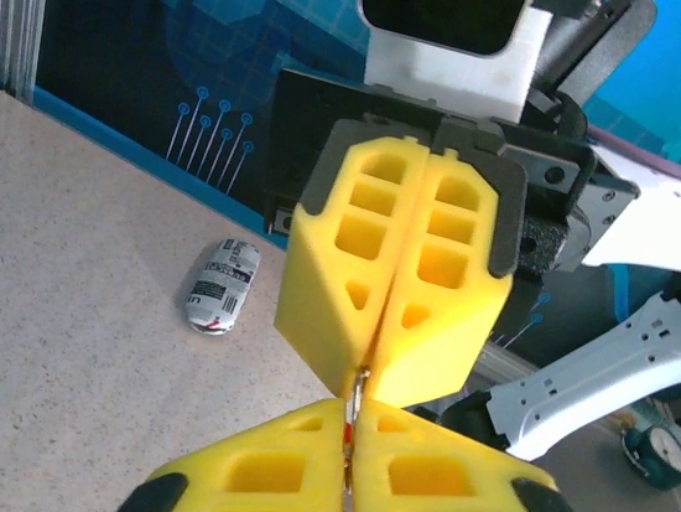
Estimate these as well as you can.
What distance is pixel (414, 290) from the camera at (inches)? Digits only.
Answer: 3.9
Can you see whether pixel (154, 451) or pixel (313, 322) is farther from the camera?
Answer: pixel (154, 451)
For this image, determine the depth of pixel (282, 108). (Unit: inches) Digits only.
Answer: 5.9
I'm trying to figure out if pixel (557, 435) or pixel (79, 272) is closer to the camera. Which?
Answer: pixel (557, 435)
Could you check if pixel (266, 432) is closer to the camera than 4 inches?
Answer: yep
